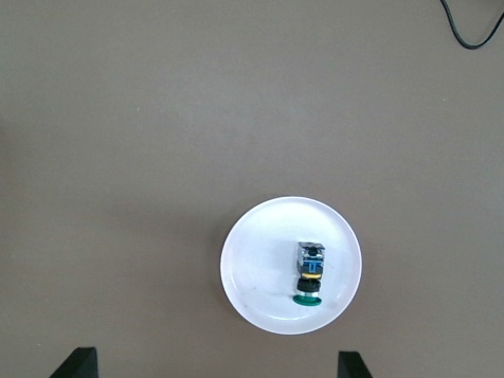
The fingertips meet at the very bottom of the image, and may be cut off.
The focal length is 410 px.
side offset from the fingertips to the small white plate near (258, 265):
29 mm to the right
the small white plate distance along gripper axis:
382 mm
